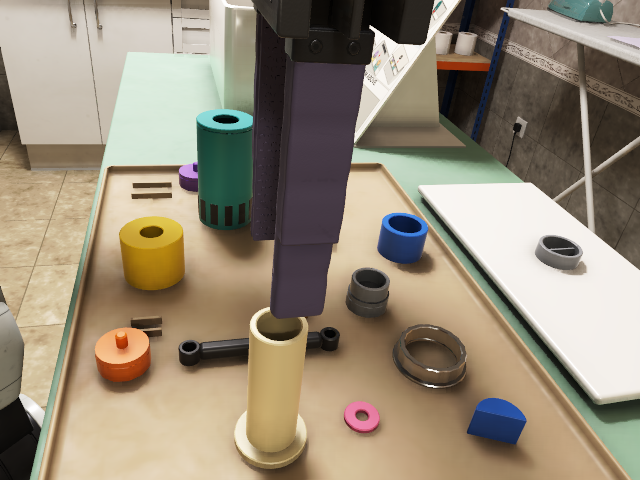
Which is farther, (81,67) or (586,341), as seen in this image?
(81,67)

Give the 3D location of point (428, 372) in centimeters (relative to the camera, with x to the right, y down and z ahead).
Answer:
(8.2, 10.0, 39.5)

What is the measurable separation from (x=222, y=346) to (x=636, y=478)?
0.304 m

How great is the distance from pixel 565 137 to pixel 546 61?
0.381m

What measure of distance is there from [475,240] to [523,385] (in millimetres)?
193

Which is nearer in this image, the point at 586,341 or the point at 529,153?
the point at 586,341

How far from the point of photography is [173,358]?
0.399 metres

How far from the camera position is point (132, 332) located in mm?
392

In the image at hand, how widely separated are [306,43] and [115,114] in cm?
73.2

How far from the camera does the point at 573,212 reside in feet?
7.478

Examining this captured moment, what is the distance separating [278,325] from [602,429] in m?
0.263

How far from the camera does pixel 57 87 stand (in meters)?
2.120

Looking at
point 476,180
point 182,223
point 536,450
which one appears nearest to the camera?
point 536,450

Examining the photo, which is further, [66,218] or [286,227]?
[66,218]

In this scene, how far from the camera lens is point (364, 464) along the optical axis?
1.112ft

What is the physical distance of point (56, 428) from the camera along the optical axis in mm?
330

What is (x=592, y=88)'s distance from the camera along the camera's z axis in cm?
214.2

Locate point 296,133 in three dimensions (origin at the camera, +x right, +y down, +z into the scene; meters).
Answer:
(-0.008, -0.038, 0.187)

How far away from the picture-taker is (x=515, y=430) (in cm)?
35.6

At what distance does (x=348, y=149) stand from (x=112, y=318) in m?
0.311

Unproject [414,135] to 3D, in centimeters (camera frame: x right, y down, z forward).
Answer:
(15.6, -17.2, 86.3)

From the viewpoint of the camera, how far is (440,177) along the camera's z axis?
740 millimetres

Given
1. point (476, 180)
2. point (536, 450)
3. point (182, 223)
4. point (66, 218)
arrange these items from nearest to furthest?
point (536, 450) → point (182, 223) → point (476, 180) → point (66, 218)
